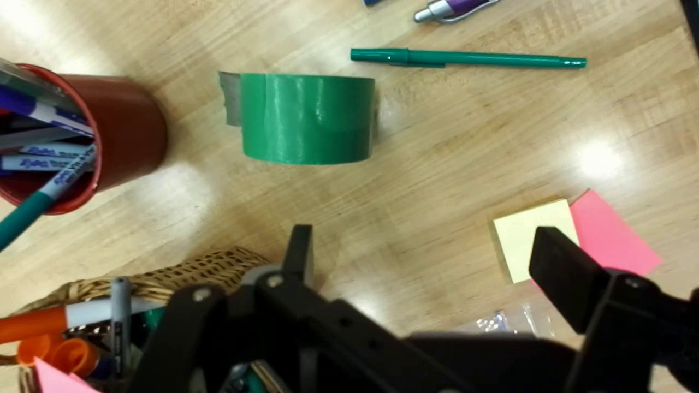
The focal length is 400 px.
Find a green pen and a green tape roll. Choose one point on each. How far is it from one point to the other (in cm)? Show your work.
Green pen: pixel (469, 57), depth ≈ 26.6 cm
Green tape roll: pixel (308, 119), depth ≈ 21.3 cm
Offset in the image plane ≈ 11.3 cm
Depth offset = 26.6 - 21.3 = 5.3 cm
Total distance = √(offset in the image plane² + depth offset²) = √(11.3² + 5.3²) = 12.5 cm
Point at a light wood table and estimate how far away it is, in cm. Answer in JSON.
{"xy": [426, 191], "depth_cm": 30.3}
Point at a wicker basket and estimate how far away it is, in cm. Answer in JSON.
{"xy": [202, 270], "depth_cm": 26.7}
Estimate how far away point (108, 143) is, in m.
0.240
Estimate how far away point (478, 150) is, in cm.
29.0
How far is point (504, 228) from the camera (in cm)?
29.8
